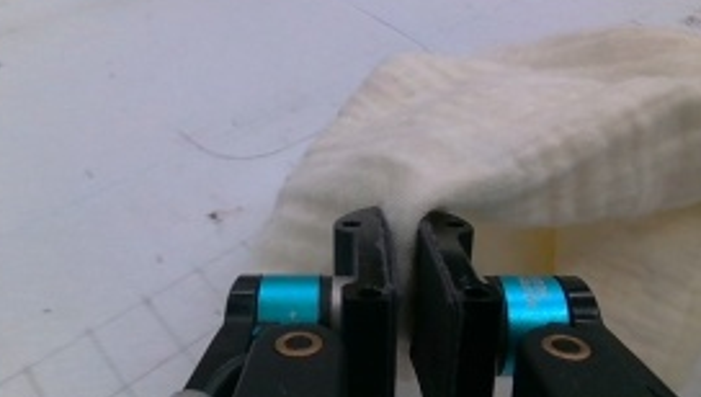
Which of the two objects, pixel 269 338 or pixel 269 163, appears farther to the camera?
pixel 269 163

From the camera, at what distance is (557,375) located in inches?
2.55

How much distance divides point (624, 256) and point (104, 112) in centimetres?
21.9

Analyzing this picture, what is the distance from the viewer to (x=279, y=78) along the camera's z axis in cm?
28.3

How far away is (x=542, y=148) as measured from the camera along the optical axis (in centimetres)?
12.1

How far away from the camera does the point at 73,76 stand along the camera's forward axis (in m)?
0.271

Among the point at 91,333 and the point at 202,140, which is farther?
the point at 202,140

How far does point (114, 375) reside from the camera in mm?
163

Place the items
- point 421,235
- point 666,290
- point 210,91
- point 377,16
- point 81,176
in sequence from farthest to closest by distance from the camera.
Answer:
point 377,16 > point 210,91 > point 81,176 > point 666,290 > point 421,235

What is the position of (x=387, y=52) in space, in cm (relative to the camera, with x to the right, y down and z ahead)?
(2.0, -7.9, 31.0)

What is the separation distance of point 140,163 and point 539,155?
168mm

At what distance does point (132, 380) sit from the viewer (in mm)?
162

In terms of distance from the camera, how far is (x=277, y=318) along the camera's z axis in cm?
8.0

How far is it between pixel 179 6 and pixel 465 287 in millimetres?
303

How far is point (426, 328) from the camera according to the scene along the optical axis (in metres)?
0.087

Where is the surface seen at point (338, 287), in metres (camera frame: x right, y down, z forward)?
(-0.002, 0.013, 0.081)

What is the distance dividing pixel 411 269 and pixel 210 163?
0.509 ft
